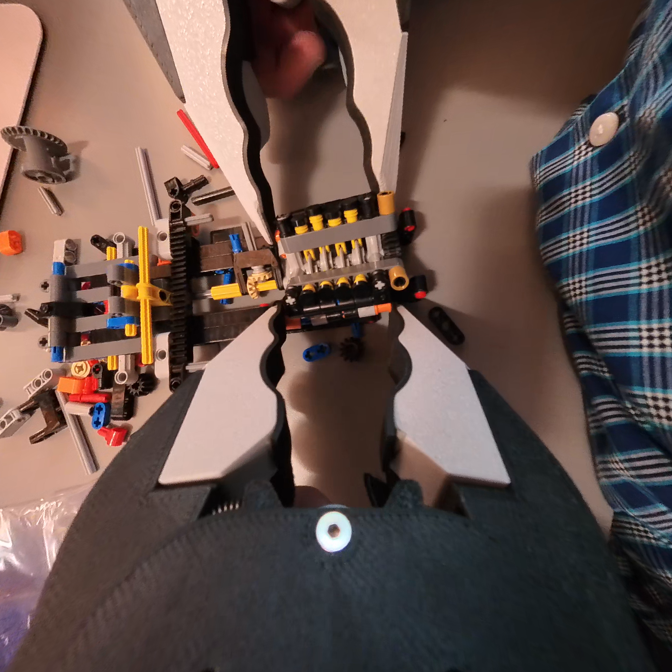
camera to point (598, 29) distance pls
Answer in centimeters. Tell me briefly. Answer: Around 15.4 centimeters.
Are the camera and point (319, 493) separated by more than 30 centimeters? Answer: Nope.
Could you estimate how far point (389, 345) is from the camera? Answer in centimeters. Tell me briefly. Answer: About 15.3 centimeters from the camera.
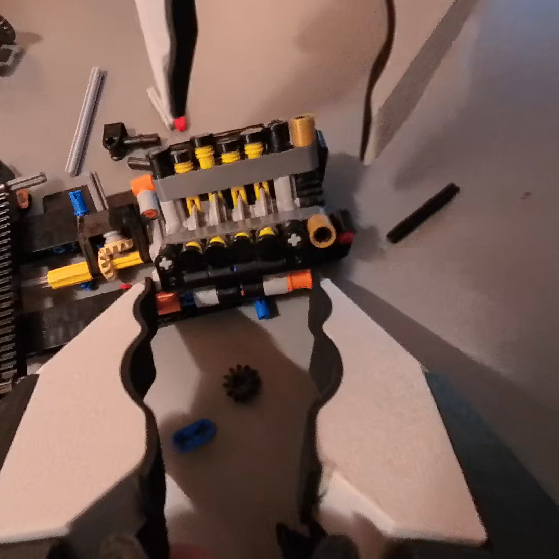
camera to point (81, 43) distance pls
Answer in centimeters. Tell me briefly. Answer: Around 20.8 centimeters.
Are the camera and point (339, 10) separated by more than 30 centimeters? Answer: Nope.
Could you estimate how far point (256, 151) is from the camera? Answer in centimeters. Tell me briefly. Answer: About 13.7 centimeters from the camera.
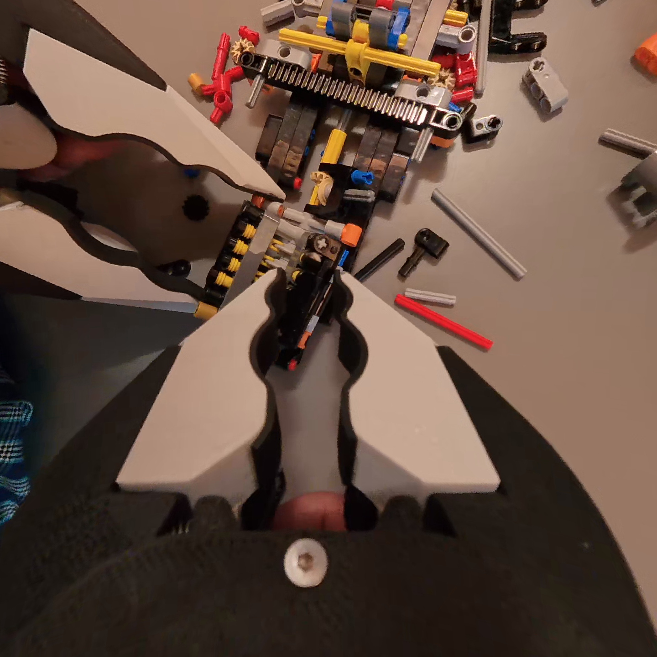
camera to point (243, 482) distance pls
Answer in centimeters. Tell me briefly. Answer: Around 7.1 centimeters.
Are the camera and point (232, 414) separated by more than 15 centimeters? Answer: Nope.
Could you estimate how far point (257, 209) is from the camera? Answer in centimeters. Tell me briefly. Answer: About 15.9 centimeters from the camera.
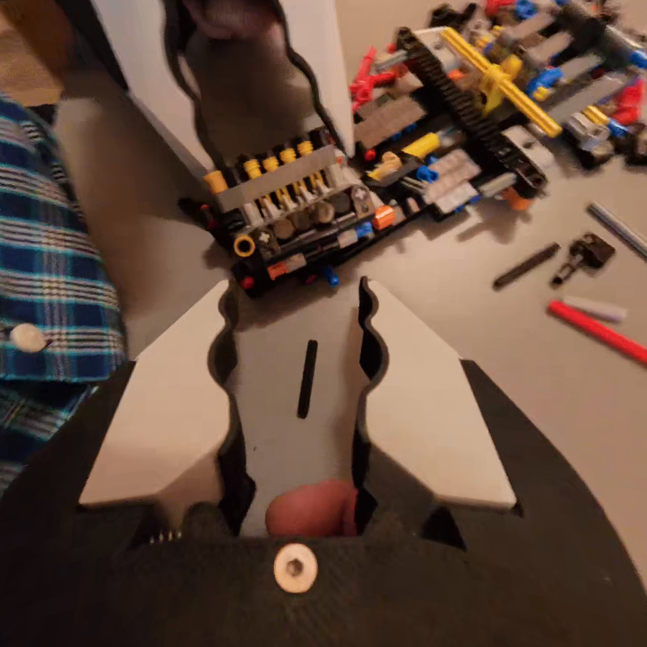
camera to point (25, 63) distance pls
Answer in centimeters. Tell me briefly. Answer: Around 121.8 centimeters.
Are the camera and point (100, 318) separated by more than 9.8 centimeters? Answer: Yep.
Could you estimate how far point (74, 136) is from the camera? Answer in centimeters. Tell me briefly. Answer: About 20.2 centimeters from the camera.
